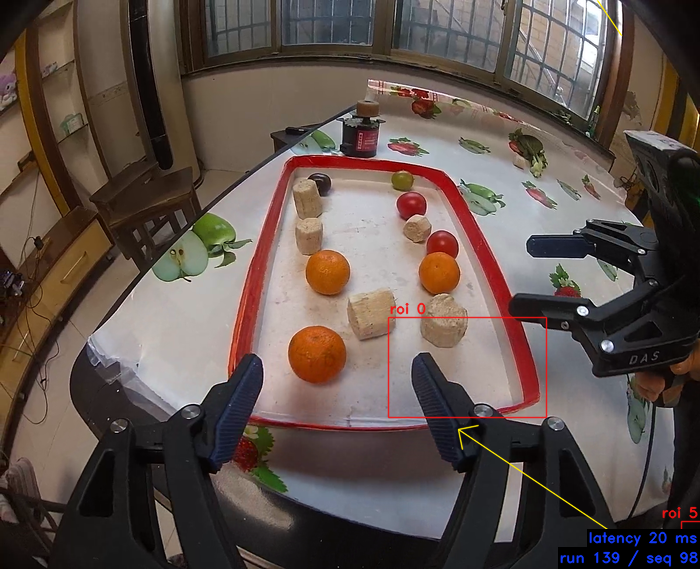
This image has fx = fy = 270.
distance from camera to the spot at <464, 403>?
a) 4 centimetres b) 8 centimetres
b
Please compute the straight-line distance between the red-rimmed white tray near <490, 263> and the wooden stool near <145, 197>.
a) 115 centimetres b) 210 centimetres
a
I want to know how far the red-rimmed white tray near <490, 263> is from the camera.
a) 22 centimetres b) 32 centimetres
a
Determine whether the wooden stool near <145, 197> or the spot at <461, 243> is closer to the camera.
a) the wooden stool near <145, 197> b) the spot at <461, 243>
b
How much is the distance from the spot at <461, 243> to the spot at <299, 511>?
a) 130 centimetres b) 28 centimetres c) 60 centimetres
b
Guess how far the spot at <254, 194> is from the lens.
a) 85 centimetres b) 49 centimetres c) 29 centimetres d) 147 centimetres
c
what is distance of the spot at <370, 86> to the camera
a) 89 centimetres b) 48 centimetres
b
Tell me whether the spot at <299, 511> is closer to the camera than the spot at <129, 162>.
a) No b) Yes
b
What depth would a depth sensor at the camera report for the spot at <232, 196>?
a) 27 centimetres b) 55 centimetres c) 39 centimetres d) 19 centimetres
a
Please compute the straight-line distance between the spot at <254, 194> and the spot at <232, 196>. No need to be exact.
3 centimetres
